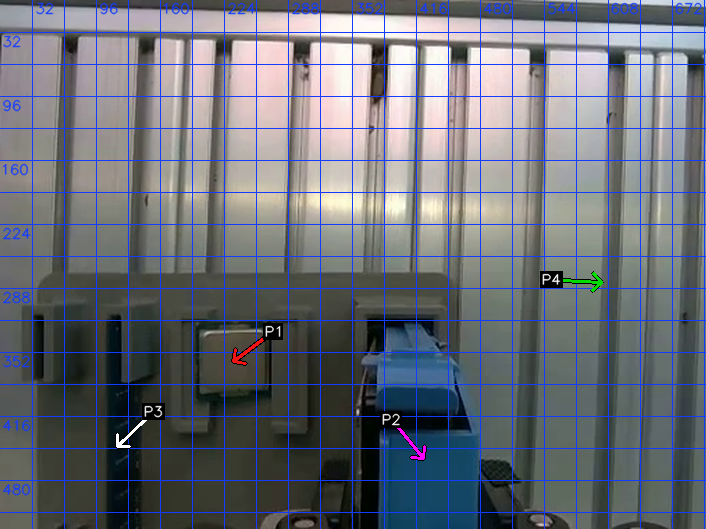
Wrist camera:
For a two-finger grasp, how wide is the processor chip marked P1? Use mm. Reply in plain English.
It's about 32 mm across.
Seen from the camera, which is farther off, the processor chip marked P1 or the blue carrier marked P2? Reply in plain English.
Probably the processor chip.
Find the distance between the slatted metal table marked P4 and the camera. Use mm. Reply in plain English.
Approximately 273 mm.
